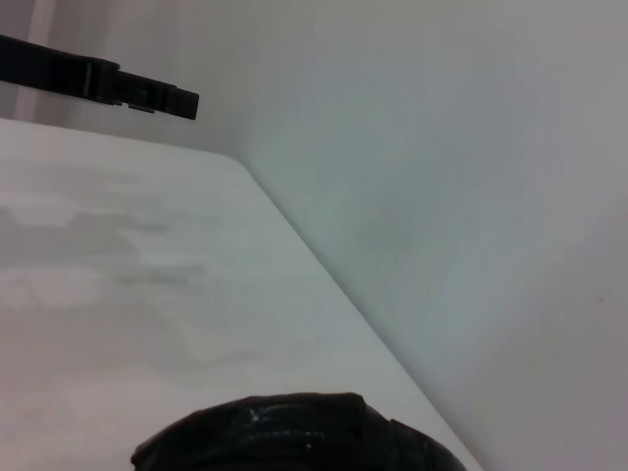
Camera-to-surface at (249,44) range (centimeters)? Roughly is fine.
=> 71 centimeters
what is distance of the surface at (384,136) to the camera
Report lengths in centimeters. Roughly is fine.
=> 54 centimeters
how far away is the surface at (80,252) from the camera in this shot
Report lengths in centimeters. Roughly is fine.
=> 46 centimeters
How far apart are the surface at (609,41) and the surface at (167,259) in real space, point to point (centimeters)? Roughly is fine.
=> 36 centimeters
